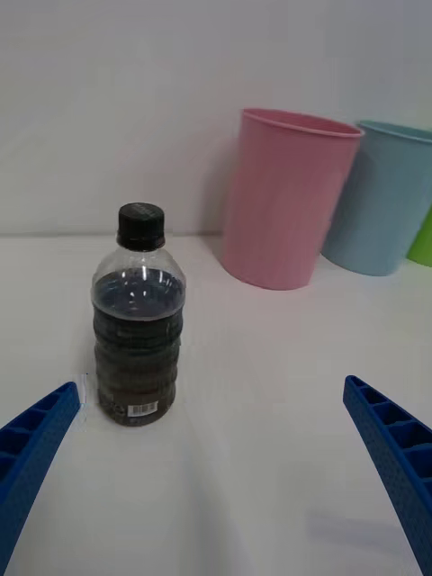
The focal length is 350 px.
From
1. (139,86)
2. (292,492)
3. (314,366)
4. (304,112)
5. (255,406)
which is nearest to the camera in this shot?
(292,492)

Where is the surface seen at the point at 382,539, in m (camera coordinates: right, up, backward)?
(0.116, -0.174, -0.243)

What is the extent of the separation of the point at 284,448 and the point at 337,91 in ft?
1.795

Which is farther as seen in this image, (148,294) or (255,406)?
(255,406)

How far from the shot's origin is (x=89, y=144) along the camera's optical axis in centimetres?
51.9

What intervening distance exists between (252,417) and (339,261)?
1.307 ft

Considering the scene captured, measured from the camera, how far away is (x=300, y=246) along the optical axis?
0.491 meters

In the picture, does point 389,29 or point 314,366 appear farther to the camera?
point 389,29

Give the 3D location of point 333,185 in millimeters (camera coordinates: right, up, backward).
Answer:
(151, 133, -449)

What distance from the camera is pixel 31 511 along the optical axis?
232 millimetres

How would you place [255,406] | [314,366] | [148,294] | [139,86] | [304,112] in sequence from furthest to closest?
[304,112]
[139,86]
[314,366]
[255,406]
[148,294]

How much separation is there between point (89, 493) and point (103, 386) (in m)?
0.077

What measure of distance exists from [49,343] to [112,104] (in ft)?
1.133

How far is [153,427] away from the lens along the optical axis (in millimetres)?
297

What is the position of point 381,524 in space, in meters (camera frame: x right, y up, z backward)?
(0.120, -0.169, -0.252)

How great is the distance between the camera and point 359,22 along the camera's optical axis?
51.9 cm

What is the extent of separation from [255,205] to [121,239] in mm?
284

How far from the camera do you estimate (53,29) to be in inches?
17.18

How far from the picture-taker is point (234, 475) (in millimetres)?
269

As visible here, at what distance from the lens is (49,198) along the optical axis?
0.546m

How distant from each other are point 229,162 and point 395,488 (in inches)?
21.83

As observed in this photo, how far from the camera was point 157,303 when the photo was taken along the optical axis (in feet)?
0.780

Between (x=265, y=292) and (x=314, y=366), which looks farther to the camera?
(x=265, y=292)
